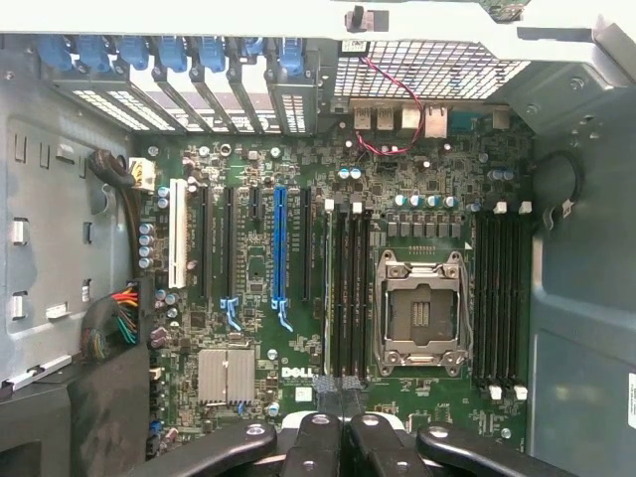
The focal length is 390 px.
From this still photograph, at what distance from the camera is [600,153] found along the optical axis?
251mm

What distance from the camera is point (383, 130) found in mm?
315

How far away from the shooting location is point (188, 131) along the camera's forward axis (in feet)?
1.04

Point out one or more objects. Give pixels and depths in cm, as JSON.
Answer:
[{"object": "metal-framed processor socket", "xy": [421, 309], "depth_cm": 32.4}]

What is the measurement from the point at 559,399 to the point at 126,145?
1.278 feet

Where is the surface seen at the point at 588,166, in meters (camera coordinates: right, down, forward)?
(0.184, -0.052, 0.262)

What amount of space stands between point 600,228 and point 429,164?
0.12 m

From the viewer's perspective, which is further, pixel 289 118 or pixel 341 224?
pixel 341 224

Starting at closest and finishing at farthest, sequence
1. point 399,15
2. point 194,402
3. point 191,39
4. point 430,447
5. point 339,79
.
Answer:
point 430,447 → point 399,15 → point 191,39 → point 339,79 → point 194,402

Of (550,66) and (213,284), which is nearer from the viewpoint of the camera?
(550,66)

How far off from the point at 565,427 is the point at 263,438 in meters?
0.29

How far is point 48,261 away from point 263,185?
161mm

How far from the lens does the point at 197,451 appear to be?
7.8 centimetres

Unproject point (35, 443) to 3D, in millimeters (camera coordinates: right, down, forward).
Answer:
(-140, 100, 192)

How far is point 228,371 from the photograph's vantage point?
319 mm

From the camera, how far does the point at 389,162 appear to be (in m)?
0.32

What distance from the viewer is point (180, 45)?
20.1 cm

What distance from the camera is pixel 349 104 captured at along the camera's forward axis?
300 mm
